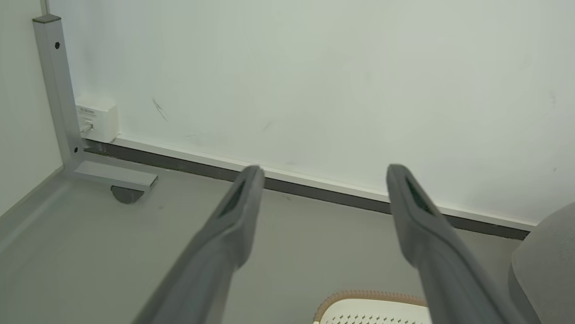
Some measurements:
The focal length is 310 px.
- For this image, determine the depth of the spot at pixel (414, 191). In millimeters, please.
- 88 millimeters
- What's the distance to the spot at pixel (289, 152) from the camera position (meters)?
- 0.791 meters
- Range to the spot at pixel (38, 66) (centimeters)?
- 54.9 centimeters
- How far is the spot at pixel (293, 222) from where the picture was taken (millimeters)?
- 779 millimeters
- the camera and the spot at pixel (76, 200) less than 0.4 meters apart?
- nope
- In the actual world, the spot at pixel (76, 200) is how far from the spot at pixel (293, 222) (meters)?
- 0.492 meters
